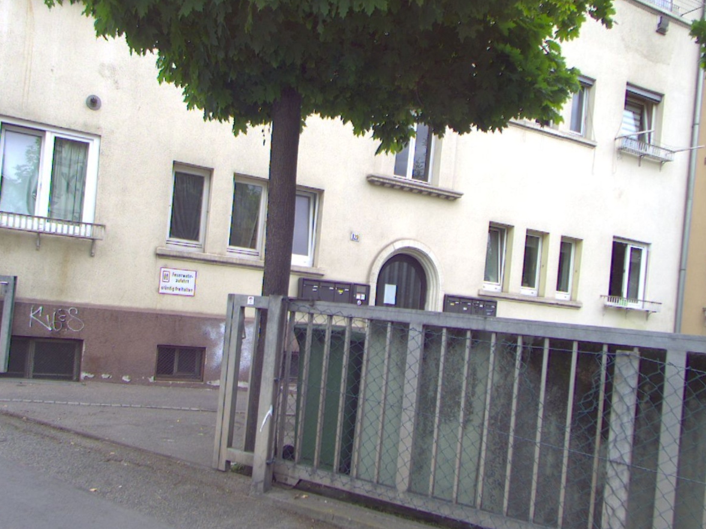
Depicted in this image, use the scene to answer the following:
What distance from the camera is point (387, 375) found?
3.59m

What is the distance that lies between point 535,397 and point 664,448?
2.09 feet

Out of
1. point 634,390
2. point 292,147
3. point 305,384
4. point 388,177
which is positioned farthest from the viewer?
point 388,177

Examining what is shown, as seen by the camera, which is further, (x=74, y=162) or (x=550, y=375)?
(x=74, y=162)

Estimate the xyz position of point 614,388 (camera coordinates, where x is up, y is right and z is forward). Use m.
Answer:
(-0.61, 1.31, 3.05)

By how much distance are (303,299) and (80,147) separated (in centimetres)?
508

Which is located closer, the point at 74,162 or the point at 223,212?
the point at 74,162

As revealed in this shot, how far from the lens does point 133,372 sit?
24.5ft

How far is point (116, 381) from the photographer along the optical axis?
735 cm

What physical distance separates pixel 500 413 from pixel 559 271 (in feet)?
27.9

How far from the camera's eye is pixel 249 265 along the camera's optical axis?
8306mm

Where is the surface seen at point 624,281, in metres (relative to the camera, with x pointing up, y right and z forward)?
(-0.35, 5.43, 12.34)

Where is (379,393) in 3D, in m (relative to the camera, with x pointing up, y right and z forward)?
(-0.78, 0.16, 3.67)

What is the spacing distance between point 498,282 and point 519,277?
0.38 m

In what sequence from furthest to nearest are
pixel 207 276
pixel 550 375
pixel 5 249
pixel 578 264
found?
pixel 578 264 > pixel 207 276 > pixel 5 249 > pixel 550 375

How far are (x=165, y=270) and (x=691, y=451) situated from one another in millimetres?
6422

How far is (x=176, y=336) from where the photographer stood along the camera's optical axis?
7737 millimetres

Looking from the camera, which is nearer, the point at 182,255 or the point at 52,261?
the point at 52,261

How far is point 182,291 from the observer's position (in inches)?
310

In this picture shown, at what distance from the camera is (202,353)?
8062 mm

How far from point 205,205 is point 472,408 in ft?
19.0

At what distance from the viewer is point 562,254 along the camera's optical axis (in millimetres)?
11877

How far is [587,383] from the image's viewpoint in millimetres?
3194
